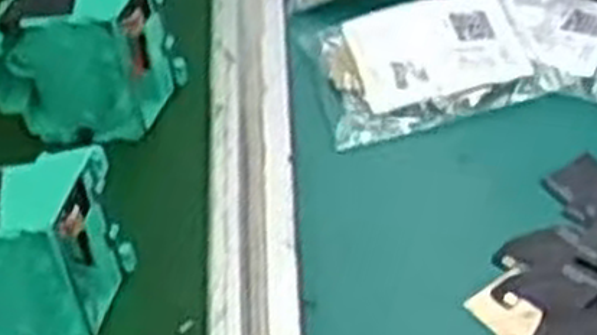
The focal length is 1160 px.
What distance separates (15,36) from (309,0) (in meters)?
0.152

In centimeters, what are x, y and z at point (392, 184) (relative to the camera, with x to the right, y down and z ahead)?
(4.2, 0.7, 51.0)

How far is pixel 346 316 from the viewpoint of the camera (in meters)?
0.465

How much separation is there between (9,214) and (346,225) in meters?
0.145

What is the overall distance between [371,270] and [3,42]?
0.618 feet

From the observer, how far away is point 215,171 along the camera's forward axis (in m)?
0.535

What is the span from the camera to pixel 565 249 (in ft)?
1.563

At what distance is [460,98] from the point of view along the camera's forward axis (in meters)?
0.535

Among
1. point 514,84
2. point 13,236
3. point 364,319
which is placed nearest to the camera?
point 13,236

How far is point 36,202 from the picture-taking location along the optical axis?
0.433 meters

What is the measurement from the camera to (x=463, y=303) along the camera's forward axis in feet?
1.515

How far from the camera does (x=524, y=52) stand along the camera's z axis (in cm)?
55.1

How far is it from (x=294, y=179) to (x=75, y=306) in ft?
0.386

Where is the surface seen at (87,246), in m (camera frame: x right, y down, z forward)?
(-0.083, 0.031, 0.466)

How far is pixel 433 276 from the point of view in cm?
47.5

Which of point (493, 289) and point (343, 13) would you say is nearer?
point (493, 289)

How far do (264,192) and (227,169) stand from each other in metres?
0.023

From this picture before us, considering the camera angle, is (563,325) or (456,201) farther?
(456,201)

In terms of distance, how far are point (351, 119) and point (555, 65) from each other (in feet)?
0.340

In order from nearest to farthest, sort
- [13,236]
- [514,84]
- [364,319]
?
1. [13,236]
2. [364,319]
3. [514,84]

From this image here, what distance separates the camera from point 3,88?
53.1cm

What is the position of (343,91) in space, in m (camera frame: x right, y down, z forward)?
(0.021, -0.035, 0.541)

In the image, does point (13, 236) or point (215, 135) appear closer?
point (13, 236)
